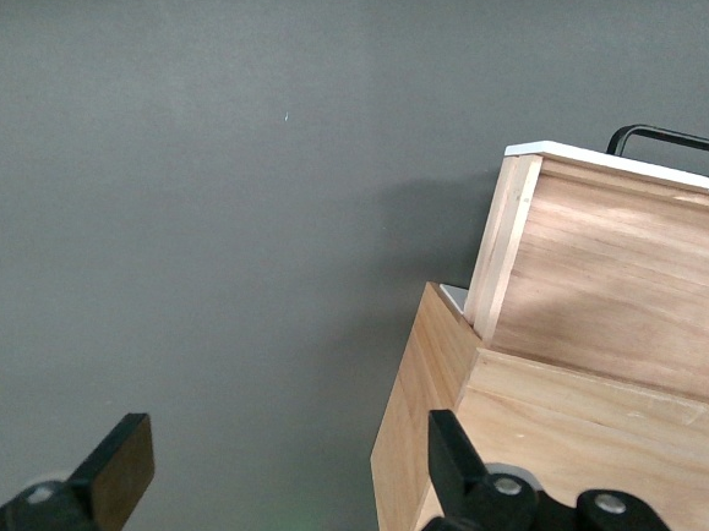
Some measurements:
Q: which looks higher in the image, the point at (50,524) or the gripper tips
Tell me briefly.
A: The gripper tips are higher in the image.
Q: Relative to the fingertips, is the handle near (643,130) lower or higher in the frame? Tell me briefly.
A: The handle near (643,130) is higher in the frame.
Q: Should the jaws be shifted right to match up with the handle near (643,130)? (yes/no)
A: yes
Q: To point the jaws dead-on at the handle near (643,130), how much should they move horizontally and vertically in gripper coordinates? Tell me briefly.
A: Shift 275 millimeters to the right and 152 millimeters up.
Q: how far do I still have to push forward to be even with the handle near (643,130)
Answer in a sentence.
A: The fingertips would draw even with the handle near (643,130) after a forward move of 239 millimeters.
